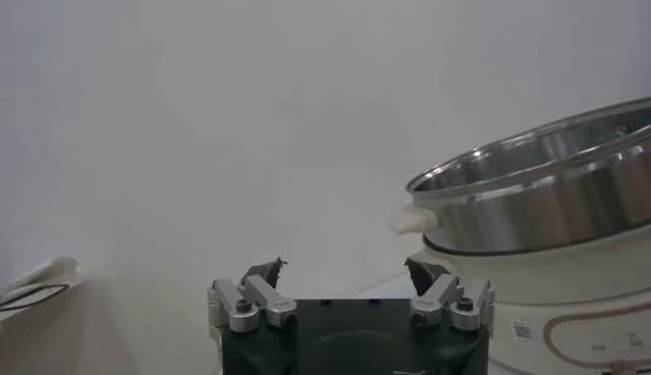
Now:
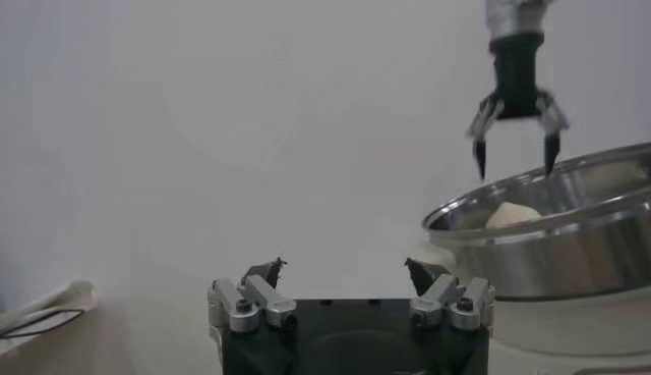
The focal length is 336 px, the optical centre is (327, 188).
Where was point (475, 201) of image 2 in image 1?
[459, 166]
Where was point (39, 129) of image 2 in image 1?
[8, 102]
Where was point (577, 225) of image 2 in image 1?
[553, 177]
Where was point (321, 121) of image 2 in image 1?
[305, 90]
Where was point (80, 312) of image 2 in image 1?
[65, 287]
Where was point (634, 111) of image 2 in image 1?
[615, 78]
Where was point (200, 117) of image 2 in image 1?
[180, 87]
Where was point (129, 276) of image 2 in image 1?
[114, 251]
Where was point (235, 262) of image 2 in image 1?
[221, 234]
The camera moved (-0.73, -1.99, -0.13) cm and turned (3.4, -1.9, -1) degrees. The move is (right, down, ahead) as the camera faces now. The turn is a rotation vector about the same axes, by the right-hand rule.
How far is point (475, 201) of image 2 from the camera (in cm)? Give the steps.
Match in image 1: (459, 166)
Lens distortion: small
Without the rotation = (459, 166) rotated by (-3.4, 1.9, 1) degrees = (472, 188)
Disparity in y = 188 - 201 = -13 px
Pixels from centre = 188 - 188 = 0 px
Depth = (focal length × move down - pixels from centre × move ahead) / disparity = (336 × (-1.99) - 0 × (-0.13)) / (-13) = (-668.64 - 0) / (-13) = -668.64 / (-13) = 51.4 cm
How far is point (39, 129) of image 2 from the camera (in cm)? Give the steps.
Match in image 1: (8, 102)
Lens distortion: small
Without the rotation = (8, 102) rotated by (-3.4, 1.9, 1) degrees = (34, 120)
Disparity in y = 120 - 129 = -9 px, too small to triangulate
Estimated depth ≈ 65.7 cm
